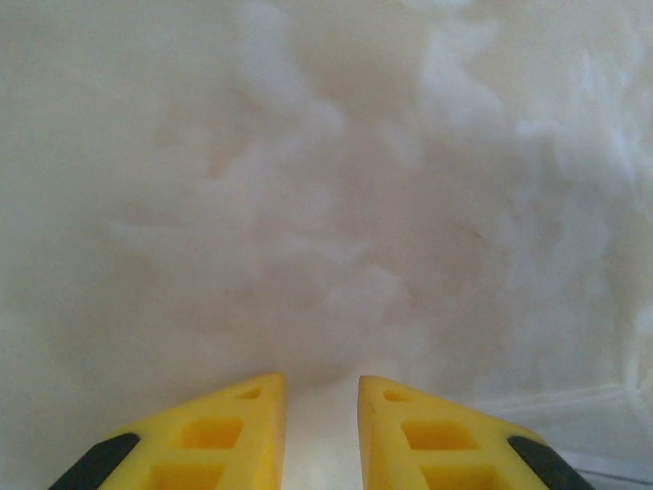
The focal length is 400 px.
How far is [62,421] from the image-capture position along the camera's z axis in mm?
77

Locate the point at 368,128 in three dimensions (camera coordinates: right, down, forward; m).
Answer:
(0.012, -0.030, 0.102)

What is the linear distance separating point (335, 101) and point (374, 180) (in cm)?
2.2

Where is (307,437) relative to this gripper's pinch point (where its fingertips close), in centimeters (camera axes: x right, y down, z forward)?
(-0.4, 1.2, 0.5)

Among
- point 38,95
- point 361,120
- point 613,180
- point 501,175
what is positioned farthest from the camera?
point 613,180

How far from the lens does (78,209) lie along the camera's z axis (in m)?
0.08

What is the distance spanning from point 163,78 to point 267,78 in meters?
0.02

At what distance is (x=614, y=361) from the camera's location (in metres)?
0.15

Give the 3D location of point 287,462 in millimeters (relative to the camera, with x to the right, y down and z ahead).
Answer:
(-8, 52, 96)

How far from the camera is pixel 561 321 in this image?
0.14m

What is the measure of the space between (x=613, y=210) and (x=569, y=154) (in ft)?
0.10

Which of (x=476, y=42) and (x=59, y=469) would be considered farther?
(x=476, y=42)

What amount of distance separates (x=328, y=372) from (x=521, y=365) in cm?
6.9

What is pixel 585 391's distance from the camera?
142 millimetres

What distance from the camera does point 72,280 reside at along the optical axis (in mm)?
77

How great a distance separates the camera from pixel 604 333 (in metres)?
0.14

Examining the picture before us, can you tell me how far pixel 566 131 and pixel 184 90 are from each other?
0.396ft

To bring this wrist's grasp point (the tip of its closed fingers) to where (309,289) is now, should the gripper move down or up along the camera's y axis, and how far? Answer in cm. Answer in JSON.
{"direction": "up", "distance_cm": 2.4}

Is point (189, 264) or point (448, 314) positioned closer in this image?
point (189, 264)

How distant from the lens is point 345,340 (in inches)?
4.00

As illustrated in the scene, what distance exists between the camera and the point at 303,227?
0.10 m

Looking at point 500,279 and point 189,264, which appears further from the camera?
point 500,279

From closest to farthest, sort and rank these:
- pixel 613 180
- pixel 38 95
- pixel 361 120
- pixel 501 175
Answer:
1. pixel 38 95
2. pixel 361 120
3. pixel 501 175
4. pixel 613 180

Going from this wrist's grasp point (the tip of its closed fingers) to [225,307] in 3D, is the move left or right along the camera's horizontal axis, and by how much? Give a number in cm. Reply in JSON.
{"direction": "left", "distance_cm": 2.2}

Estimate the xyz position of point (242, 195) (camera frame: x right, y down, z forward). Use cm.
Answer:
(-1.7, -1.2, 8.9)

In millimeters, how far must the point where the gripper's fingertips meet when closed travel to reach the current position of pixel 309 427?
11

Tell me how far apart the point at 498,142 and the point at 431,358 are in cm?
6.7
